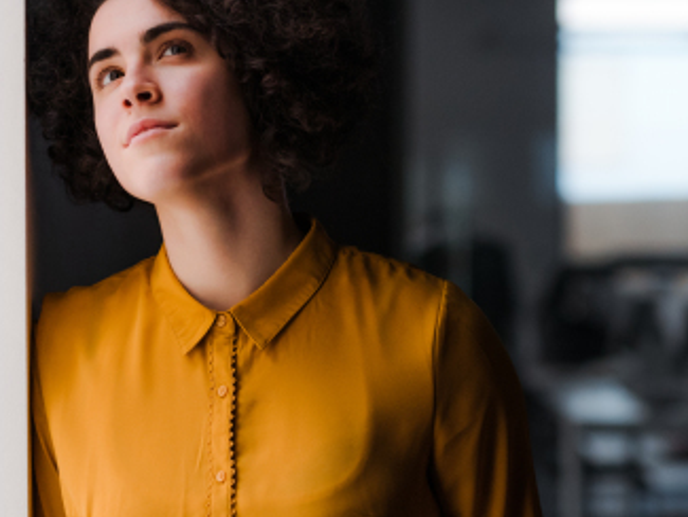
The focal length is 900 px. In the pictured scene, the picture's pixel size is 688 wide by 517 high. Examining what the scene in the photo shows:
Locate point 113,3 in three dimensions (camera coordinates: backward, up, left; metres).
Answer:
(-0.73, 0.21, 0.19)

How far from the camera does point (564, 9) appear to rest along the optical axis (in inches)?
133

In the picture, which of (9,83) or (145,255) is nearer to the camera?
(9,83)

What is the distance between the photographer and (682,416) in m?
3.40

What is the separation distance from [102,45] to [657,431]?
3.17 metres

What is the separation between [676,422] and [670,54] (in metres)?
1.31

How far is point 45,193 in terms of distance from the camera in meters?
0.76

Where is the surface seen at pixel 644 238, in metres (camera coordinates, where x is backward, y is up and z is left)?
(-3.34, 0.08, -1.07)

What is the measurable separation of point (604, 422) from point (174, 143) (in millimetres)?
3119

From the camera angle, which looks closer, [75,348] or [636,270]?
[75,348]

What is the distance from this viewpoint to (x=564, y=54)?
3.44m

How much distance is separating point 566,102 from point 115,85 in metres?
2.98

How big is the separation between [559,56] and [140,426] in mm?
3028

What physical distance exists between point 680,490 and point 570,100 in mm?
1544

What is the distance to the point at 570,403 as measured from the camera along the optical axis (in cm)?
358

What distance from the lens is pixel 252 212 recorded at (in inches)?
30.8

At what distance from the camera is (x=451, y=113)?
3.71m

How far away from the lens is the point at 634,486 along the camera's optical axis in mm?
3746

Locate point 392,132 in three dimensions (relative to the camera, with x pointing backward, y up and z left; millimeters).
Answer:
(-1054, 147, -56)

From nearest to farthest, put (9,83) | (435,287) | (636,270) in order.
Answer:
(9,83) → (435,287) → (636,270)

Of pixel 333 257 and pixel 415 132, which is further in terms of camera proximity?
pixel 415 132

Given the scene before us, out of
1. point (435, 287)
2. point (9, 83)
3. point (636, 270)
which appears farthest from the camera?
point (636, 270)

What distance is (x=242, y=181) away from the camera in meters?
0.77
